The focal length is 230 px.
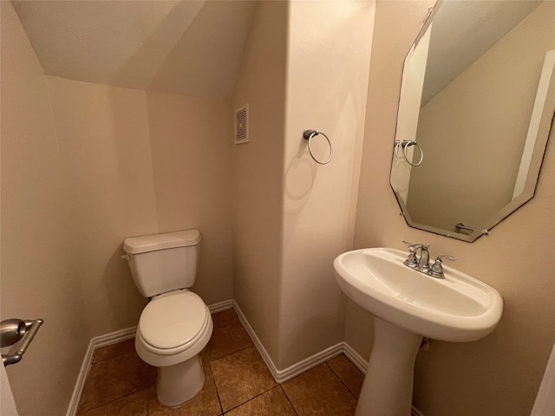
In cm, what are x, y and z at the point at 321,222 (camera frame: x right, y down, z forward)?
(23, 8, 123)

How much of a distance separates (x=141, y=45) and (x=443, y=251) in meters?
1.76

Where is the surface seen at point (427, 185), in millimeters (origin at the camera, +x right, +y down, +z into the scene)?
(680, -104, 1043)

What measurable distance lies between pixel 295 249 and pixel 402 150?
707 millimetres

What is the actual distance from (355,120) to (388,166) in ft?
1.00

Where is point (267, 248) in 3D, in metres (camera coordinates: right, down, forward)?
(-0.06, 0.22, 1.28)

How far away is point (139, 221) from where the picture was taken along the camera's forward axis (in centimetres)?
151

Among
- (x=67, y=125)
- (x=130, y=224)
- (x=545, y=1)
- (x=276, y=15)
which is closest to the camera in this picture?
(x=545, y=1)

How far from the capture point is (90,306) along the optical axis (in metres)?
1.49

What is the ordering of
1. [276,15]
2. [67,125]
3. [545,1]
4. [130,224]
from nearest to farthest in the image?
1. [545,1]
2. [276,15]
3. [67,125]
4. [130,224]

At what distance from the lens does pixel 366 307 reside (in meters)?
0.82

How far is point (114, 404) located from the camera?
1.20 meters

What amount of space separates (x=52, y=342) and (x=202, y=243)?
90 cm

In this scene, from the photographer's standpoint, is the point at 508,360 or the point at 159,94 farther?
the point at 159,94

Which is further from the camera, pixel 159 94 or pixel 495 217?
pixel 159 94

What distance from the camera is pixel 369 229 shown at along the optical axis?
4.20 feet

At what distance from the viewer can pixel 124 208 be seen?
1.46 metres

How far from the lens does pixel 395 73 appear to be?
43.0 inches

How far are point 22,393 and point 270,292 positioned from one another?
975mm

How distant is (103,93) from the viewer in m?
1.30

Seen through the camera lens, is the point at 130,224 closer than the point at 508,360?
No

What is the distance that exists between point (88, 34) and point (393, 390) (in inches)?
82.3

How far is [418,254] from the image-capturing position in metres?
1.06
